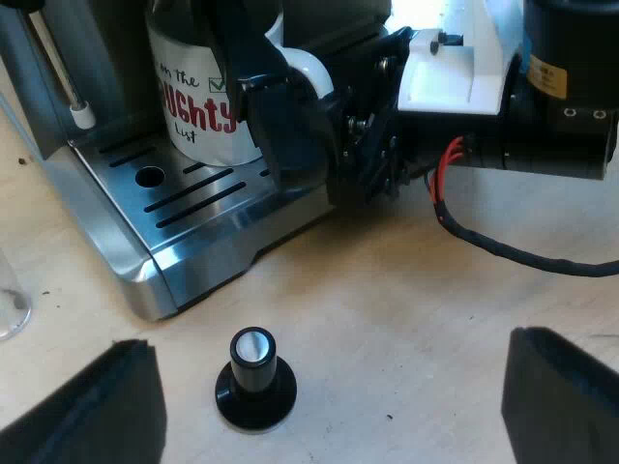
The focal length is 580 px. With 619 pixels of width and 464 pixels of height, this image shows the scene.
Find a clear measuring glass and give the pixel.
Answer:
(10, 299)

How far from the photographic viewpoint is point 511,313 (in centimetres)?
41.0

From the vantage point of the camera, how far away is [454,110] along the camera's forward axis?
0.279 m

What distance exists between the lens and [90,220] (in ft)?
1.218

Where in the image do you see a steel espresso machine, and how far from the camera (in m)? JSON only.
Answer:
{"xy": [192, 242], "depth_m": 0.363}

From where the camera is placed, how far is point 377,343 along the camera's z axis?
1.279ft

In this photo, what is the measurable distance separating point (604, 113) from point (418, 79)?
85mm

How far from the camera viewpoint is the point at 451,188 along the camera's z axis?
47.7cm

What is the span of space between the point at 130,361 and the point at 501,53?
0.229 m

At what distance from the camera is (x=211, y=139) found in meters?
0.377

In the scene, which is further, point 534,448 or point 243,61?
point 243,61

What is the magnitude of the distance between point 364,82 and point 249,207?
0.119m

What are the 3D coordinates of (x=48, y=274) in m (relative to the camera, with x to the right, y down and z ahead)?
(-0.183, 0.019, 0.404)

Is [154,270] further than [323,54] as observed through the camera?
No

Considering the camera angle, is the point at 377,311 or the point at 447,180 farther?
the point at 447,180

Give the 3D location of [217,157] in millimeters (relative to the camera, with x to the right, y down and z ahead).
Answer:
(-66, -60, 390)

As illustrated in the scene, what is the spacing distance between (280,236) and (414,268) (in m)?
0.101

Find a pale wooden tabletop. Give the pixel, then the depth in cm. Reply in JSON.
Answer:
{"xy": [406, 290], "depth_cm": 41.6}

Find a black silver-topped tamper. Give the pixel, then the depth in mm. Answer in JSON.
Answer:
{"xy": [253, 379], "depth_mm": 318}

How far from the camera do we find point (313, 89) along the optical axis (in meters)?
0.319

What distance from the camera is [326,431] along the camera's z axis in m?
0.354
